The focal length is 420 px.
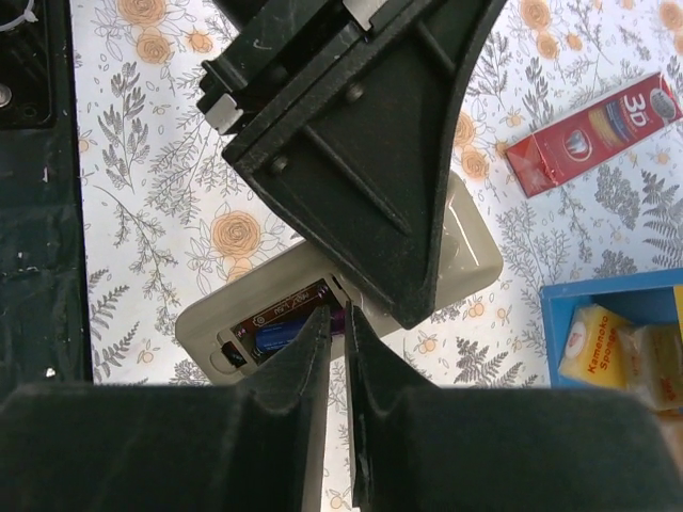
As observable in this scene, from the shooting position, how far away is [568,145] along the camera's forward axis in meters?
0.392

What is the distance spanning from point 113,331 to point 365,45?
0.294 m

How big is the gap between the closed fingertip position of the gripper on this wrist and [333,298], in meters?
0.010

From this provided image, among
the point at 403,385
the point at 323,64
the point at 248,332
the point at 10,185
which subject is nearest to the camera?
the point at 403,385

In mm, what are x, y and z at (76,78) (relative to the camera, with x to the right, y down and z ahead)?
(-214, -147, 333)

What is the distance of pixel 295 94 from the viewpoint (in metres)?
0.107

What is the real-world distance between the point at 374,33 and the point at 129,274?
0.286 meters

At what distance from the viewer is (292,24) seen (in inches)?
4.02

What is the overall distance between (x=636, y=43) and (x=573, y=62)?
0.334ft

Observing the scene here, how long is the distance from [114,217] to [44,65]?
0.131 meters

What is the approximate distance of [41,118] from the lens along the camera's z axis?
0.320 meters

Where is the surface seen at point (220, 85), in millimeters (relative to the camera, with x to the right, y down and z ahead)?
(-30, -44, 104)

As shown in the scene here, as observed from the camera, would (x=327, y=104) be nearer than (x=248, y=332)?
Yes

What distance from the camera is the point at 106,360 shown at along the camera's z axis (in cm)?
30.9

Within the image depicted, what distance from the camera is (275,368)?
89 mm

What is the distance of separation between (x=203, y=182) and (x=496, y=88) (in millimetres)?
310

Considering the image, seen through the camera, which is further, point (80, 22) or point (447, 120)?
point (80, 22)

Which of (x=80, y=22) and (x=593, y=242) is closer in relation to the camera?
(x=80, y=22)

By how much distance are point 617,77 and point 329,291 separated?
504 mm

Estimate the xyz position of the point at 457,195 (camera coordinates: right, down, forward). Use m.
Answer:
(0.039, -0.022, 0.142)

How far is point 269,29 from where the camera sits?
4.05 inches

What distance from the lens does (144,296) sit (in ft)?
1.056

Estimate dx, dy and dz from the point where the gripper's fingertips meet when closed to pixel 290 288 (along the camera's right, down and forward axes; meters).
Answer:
(-0.018, -0.009, 0.009)

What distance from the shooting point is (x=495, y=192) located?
1.351 feet

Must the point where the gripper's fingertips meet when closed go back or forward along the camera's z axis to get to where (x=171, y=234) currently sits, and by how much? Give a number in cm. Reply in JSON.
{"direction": "forward", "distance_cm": 18.4}

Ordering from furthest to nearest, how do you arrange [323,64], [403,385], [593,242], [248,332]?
[593,242] → [248,332] → [323,64] → [403,385]

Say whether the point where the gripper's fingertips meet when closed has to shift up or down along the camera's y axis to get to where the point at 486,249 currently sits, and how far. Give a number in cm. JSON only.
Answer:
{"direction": "up", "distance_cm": 2.3}
